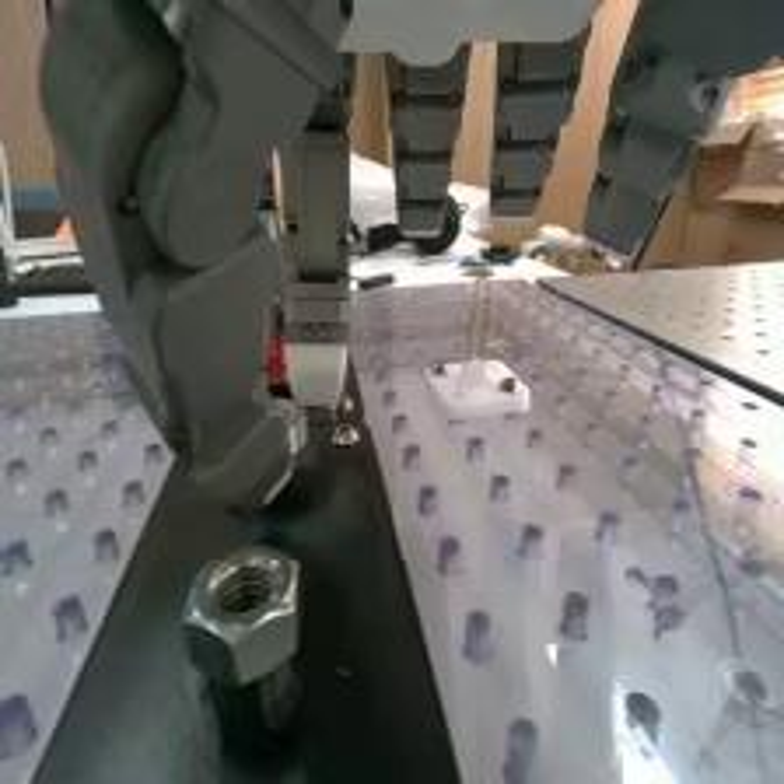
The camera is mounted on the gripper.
**How wide is the large hex nut, for grasping purposes? Give it in centimeters. Tell me briefly.**
About 1.8 cm across.

**Depth estimate for the large hex nut, please. Give it in centimeters. Tell me briefly.**
Roughly 7.8 cm from the viewpoint.

